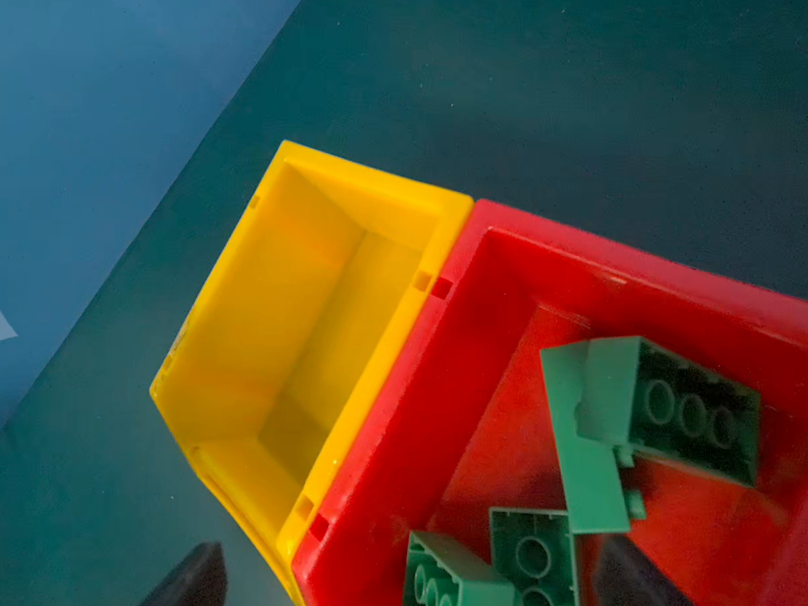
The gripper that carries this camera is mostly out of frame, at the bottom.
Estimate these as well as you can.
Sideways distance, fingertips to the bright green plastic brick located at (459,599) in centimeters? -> Right by 2.4 centimetres
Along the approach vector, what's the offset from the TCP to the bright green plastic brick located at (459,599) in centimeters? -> 3.0 centimetres
